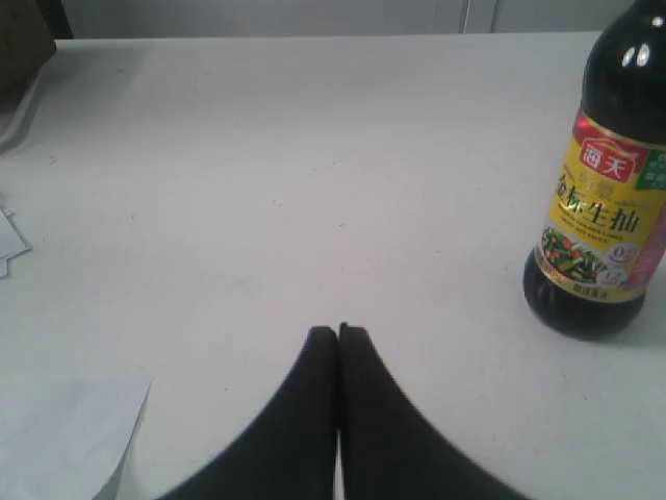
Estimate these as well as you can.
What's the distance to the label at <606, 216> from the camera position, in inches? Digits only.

9.8

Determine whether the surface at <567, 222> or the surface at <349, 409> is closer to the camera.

surface at <349, 409>

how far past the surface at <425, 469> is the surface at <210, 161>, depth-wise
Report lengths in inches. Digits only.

15.4

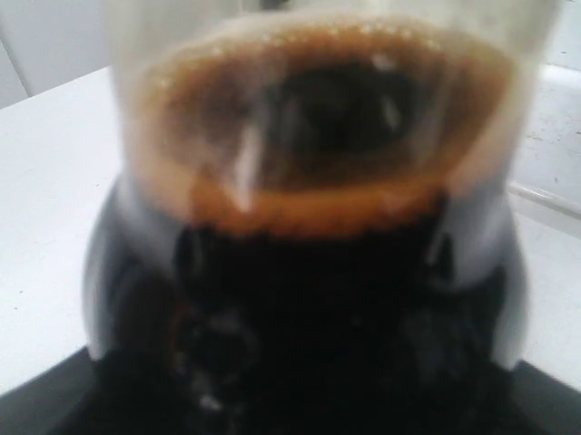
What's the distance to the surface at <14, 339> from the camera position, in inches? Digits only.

10.2

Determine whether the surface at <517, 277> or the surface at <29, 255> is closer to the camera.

surface at <517, 277>

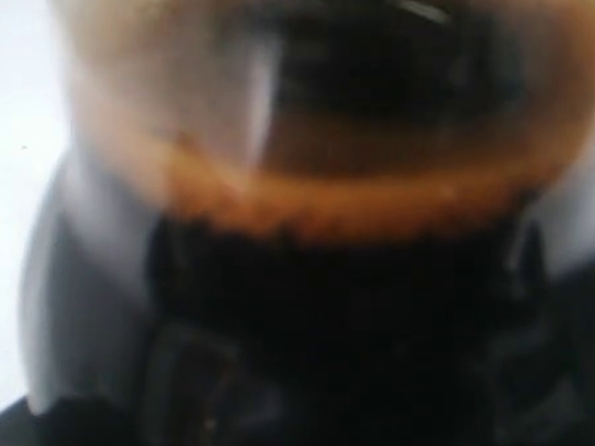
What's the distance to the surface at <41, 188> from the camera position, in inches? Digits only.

13.7

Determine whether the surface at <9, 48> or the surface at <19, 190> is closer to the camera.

surface at <19, 190>

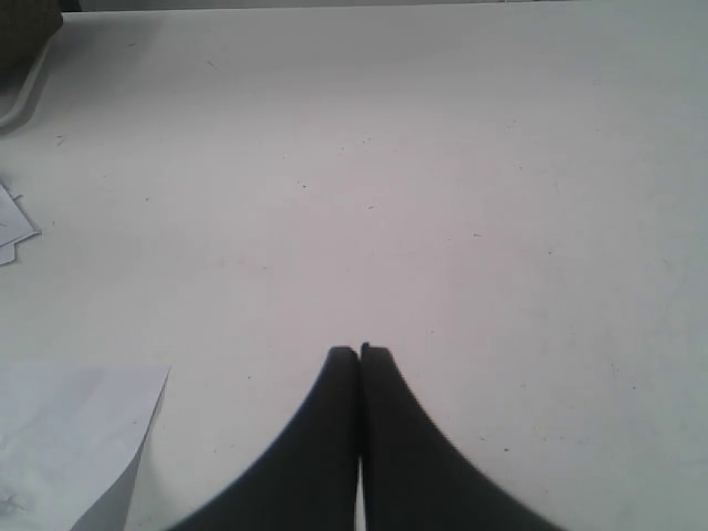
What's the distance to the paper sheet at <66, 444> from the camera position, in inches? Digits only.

10.1

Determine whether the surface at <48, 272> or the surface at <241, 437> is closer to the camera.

surface at <241, 437>

